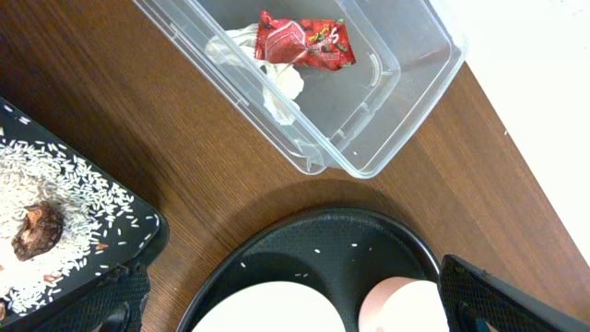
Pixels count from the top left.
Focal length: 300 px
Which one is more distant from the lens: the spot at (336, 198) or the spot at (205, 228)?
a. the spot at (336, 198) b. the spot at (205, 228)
a.
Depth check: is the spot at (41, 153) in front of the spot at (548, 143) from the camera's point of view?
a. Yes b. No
a.
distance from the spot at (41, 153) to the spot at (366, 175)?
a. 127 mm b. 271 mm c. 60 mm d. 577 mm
b.
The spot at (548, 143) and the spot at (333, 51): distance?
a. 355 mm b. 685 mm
a.
